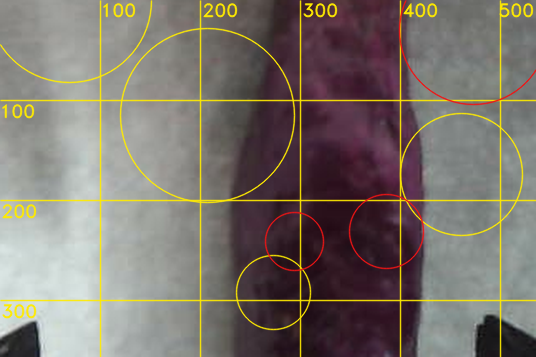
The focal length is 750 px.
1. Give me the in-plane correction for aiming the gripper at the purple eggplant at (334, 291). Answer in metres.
Approximately 0.012m right and 0.014m up.
